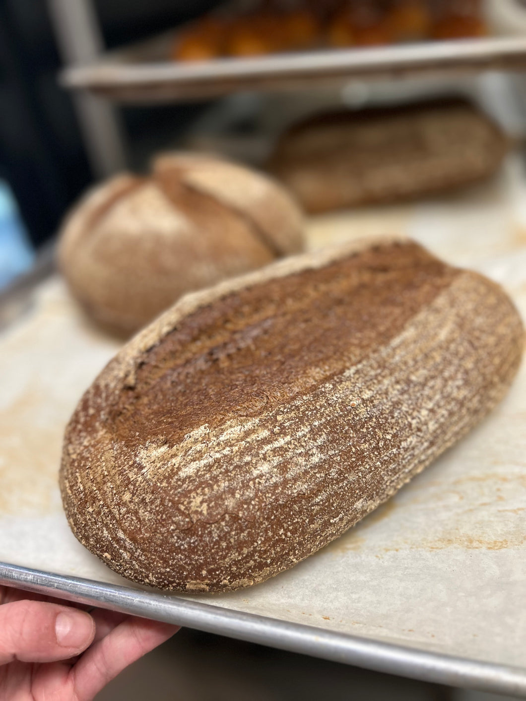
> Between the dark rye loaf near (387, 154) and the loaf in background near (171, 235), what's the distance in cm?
28.3 cm
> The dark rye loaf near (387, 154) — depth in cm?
87.0 cm
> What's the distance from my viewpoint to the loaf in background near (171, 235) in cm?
69.3 cm
